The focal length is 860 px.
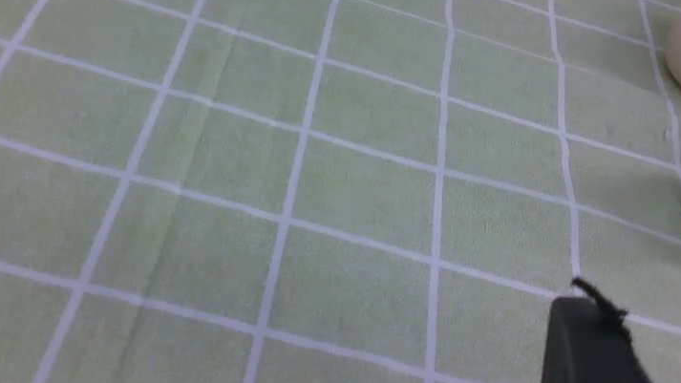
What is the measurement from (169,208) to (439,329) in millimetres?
90

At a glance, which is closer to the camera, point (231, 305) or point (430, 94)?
point (231, 305)

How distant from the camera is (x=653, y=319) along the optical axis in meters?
0.29

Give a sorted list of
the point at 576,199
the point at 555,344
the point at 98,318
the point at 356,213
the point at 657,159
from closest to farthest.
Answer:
the point at 555,344 → the point at 98,318 → the point at 356,213 → the point at 576,199 → the point at 657,159

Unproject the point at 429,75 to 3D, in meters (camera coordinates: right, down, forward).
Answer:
(0.035, -0.046, 0.341)

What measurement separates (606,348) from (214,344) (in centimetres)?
15.7

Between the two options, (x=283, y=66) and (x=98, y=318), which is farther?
(x=283, y=66)

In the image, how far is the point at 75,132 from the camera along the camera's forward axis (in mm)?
272

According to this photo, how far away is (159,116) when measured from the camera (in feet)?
0.94

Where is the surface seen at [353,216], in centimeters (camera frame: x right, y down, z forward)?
(0.4, 0.8, 28.3)

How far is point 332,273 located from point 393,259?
0.074 feet

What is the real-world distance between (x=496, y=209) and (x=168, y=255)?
0.384 ft

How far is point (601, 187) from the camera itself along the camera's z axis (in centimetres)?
32.6

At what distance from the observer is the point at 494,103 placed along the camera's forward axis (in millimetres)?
341

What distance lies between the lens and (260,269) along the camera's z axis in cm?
25.9

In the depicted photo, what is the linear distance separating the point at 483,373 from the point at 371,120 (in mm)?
102

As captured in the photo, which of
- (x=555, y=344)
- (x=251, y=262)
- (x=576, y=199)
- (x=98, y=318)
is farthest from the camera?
(x=576, y=199)

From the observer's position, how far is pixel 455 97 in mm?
337

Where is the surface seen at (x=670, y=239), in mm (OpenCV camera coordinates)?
(121, 17, 318)

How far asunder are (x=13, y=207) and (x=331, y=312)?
0.10 meters

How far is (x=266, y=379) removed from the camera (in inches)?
9.30

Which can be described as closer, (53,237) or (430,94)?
(53,237)

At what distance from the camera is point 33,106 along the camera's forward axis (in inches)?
10.79
